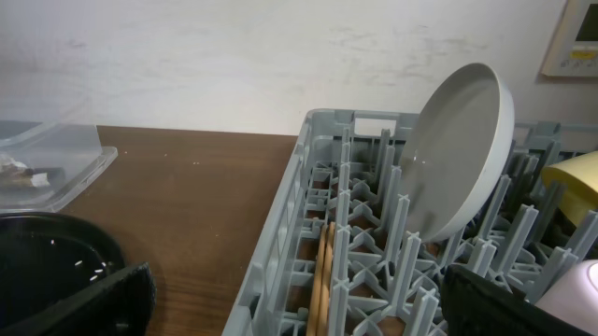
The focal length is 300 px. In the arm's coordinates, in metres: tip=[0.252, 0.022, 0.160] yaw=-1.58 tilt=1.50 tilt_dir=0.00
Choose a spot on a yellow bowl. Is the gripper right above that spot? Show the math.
Yellow bowl: pixel (574, 172)
Where the gripper would land: below the picture
Error right in the picture ≈ 0.249 m
Error up in the picture ≈ 0.173 m
Picture right, in the arm's axes = (cos(yaw), sin(yaw)) = (cos(-1.58), sin(-1.58)) = (-0.009, -1.000)
Picture up, in the arm's axes = (-sin(yaw), cos(yaw)) = (1.000, -0.009)
Move = error right · picture right + error up · picture up = 0.249 · (-0.009, -1.000) + 0.173 · (1.000, -0.009) = (0.171, -0.251) m
New position = tip + move = (0.252, 0.022) + (0.171, -0.251) = (0.423, -0.229) m
Distance to move = √(0.171² + (-0.251)²) = 0.304 m
Lined up (within 0.02 m)? 0.304 ≥ 0.02, so no
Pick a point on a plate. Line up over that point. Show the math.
Plate: pixel (458, 146)
Where the gripper would land: below the picture
Error right in the picture ≈ 0.168 m
Error up in the picture ≈ 0.226 m
Picture right, in the arm's axes = (cos(yaw), sin(yaw)) = (cos(-1.58), sin(-1.58)) = (-0.009, -1.000)
Picture up, in the arm's axes = (-sin(yaw), cos(yaw)) = (1.000, -0.009)
Move = error right · picture right + error up · picture up = 0.168 · (-0.009, -1.000) + 0.226 · (1.000, -0.009) = (0.224, -0.170) m
New position = tip + move = (0.252, 0.022) + (0.224, -0.170) = (0.476, -0.148) m
Distance to move = √(0.224² + (-0.170)²) = 0.281 m
Lined up before moving (within 0.02 m)? 0.281 ≥ 0.02, so no
